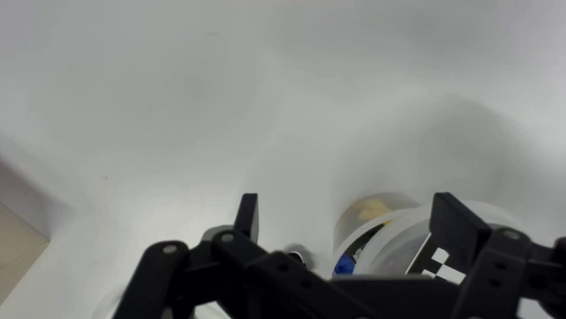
Prompt: For this image, determine the depth of the spot at <269, 40>. Answer in a sentence.
Response: The depth is 9.6 inches.

Prompt: What distance is the spot at <372, 130> from the camera at? Tell me briefly.
Response: Around 10.2 inches.

Prompt: Could you estimate how far the spot at <398, 132> is from the camera? Tell me briefly.
Response: Depth: 10.2 inches.

Prompt: which one is more distant the spot at <283, 48> or the spot at <45, 235>
Answer in a sentence.
Response: My answer is the spot at <45, 235>.

Prompt: Checking: how far is the spot at <1, 231> from my camera right now? Answer in a sentence.
Response: I'd estimate 10.3 inches.

Prompt: If you stretched a string from the spot at <45, 235> straight to the spot at <246, 127>, how long would it be? Answer in a sentence.
Response: My estimate is 8.1 inches.

